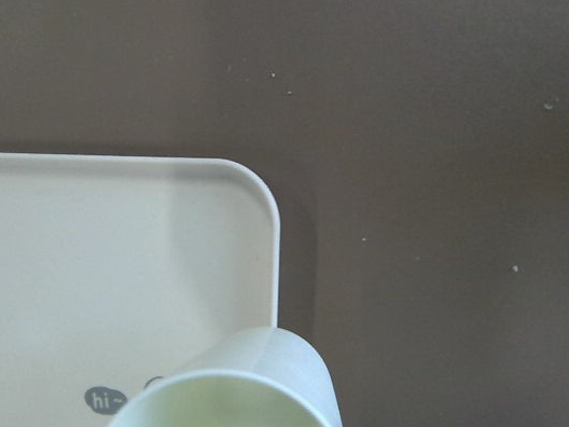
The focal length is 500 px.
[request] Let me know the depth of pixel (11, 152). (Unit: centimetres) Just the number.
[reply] 30.4
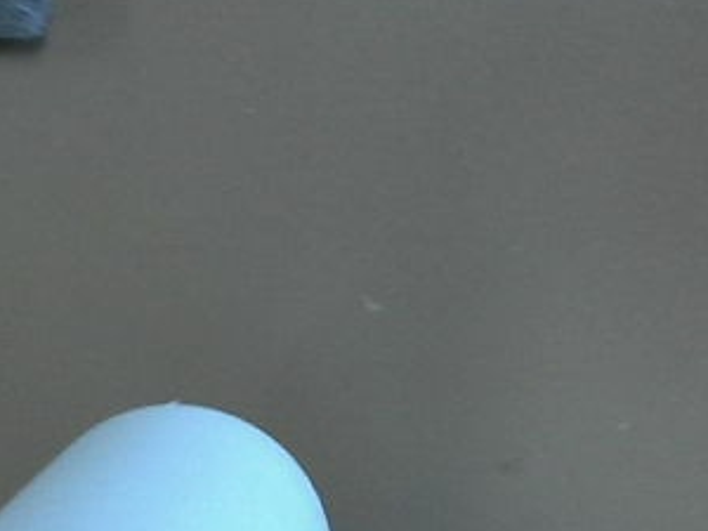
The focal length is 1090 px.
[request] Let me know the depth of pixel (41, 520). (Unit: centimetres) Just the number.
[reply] 16.3
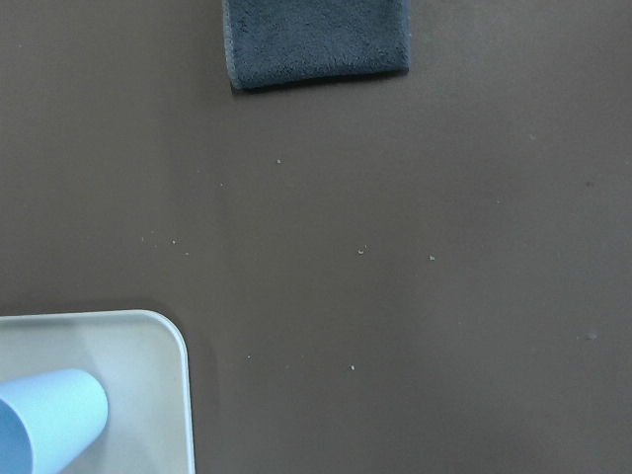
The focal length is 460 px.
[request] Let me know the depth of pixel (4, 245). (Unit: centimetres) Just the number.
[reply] 35.4
